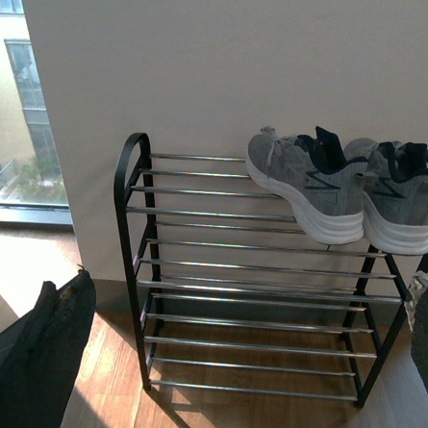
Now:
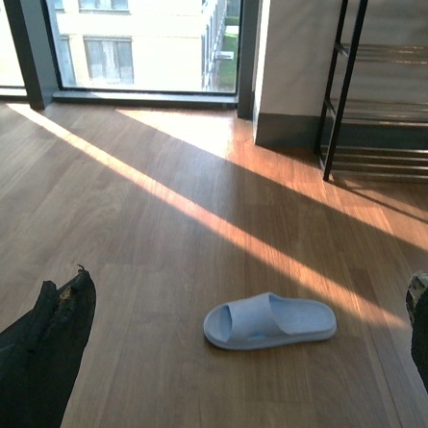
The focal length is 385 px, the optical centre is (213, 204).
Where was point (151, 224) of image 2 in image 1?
hidden
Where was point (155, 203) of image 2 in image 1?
hidden
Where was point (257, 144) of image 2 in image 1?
hidden
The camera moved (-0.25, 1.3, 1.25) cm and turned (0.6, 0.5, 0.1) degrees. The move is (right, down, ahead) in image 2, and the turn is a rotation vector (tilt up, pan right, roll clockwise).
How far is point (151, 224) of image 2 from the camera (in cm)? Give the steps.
In image 1: hidden, so can't triangulate
Estimated depth ≈ 93.5 cm
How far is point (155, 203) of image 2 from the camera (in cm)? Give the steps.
In image 1: hidden, so can't triangulate
Estimated depth ≈ 101.3 cm
